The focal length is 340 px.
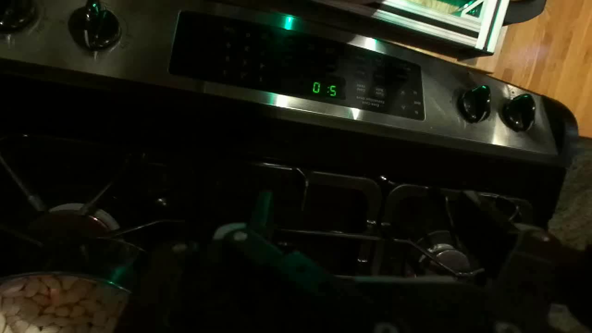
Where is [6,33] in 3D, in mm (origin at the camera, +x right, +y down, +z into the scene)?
(-279, -128, 324)

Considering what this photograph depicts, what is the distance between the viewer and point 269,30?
383 mm

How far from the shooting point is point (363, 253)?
0.426 m

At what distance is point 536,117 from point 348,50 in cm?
28.8

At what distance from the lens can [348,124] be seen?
400 millimetres

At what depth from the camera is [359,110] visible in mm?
403

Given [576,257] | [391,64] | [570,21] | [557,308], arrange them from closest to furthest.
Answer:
[576,257]
[391,64]
[557,308]
[570,21]

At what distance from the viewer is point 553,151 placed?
0.473 m

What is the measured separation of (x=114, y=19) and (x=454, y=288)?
38.1cm

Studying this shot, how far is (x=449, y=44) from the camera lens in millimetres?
441

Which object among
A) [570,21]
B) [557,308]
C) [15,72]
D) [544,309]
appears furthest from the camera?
[570,21]

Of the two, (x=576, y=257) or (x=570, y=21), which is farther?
(x=570, y=21)

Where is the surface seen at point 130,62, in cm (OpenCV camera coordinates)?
(-17.2, -10.8, 34.9)

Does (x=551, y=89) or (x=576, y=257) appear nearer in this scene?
(x=576, y=257)

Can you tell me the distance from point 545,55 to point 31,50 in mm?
1766

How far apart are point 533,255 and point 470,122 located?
1.259ft

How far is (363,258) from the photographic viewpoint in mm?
428

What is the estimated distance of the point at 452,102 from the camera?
0.435 m

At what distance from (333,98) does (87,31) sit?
0.263 m

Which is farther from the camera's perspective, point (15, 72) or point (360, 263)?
point (360, 263)

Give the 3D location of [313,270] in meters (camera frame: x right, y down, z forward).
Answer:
(0.004, 0.027, 0.091)

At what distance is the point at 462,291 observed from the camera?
0.092m

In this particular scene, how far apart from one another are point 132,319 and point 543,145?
546 millimetres
